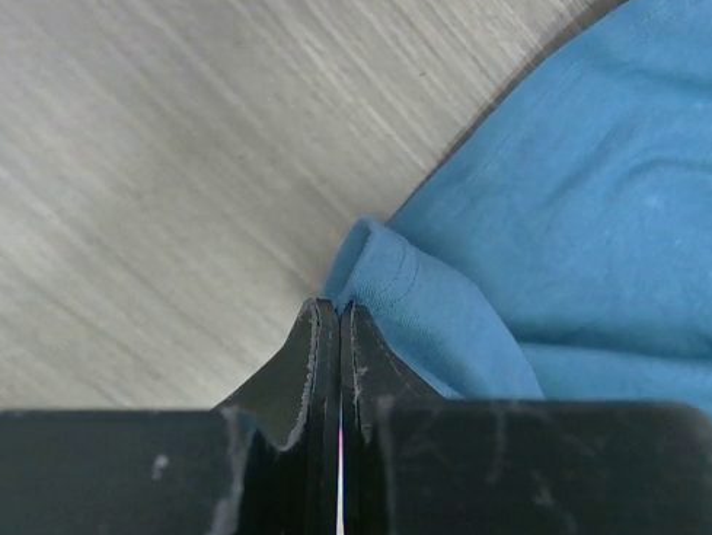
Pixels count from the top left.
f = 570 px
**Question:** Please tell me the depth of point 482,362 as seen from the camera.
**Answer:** Roughly 24.0cm from the viewpoint.

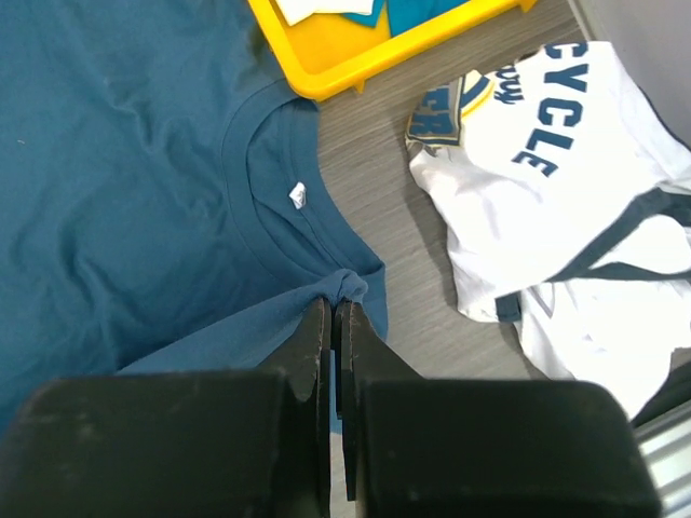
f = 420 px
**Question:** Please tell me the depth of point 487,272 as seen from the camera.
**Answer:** Roughly 29.1cm from the viewpoint.

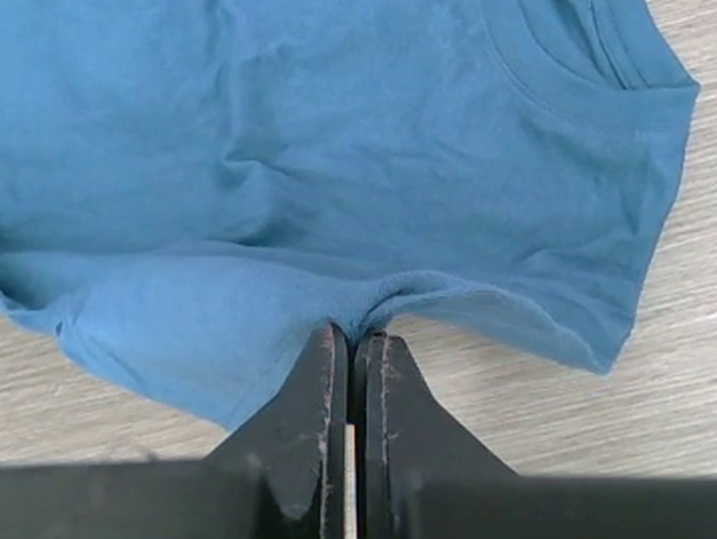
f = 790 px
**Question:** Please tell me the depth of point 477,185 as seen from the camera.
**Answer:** Roughly 36.5cm from the viewpoint.

